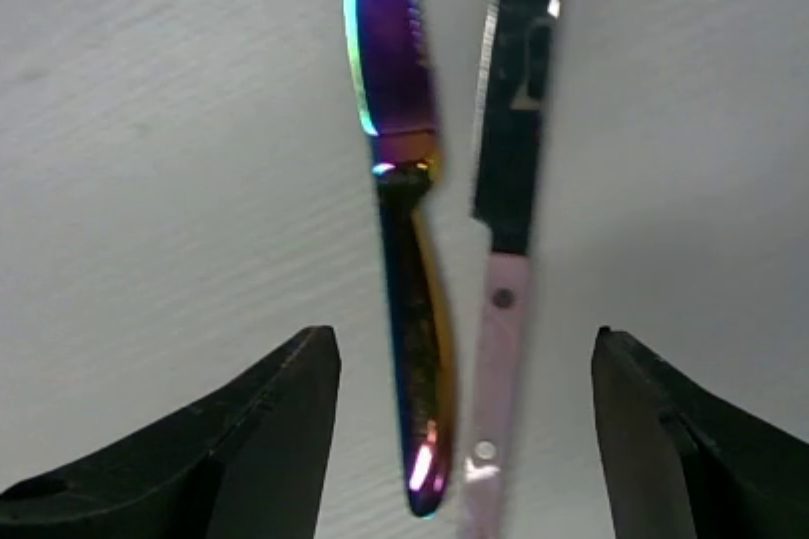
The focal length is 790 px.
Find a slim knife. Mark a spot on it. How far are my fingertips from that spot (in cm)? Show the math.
Where the fingertips would meet: at (460, 346), depth ≈ 14.9 cm
Slim knife: at (390, 60), depth ≈ 21.9 cm
Forward = object depth - fingertip depth = 21.9 - 14.9 = 7.0 cm
Right of the fingertips ≈ -1.9 cm
Down from the fingertips ≈ -7.0 cm
Straight-line distance = √(forward² + right² + down²) = √(7.0² + (-1.9)² + (-7.0)²) = 10.1 cm
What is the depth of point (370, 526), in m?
0.25
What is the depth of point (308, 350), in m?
0.13
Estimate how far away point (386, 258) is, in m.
0.23
